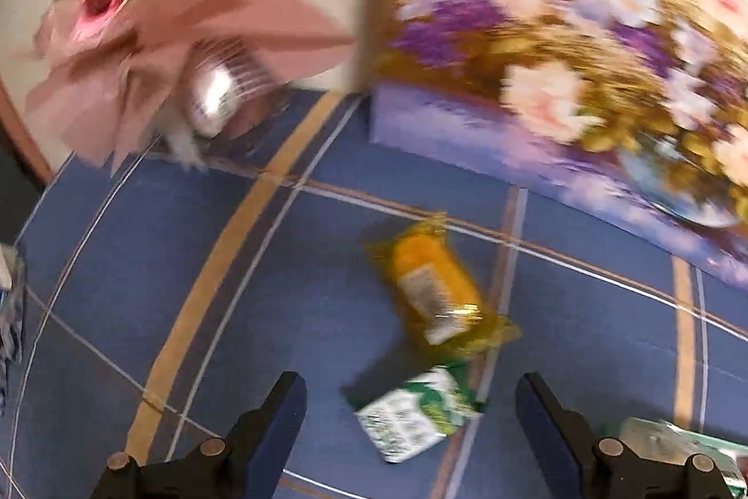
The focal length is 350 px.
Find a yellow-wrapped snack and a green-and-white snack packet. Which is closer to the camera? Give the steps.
Yellow-wrapped snack: pixel (436, 300), depth ≈ 22.2 cm
Green-and-white snack packet: pixel (417, 414), depth ≈ 20.0 cm
Depths: 20.0 < 22.2
Closer to the camera: green-and-white snack packet
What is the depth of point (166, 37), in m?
0.121
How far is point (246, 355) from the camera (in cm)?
23.4
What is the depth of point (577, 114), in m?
0.239
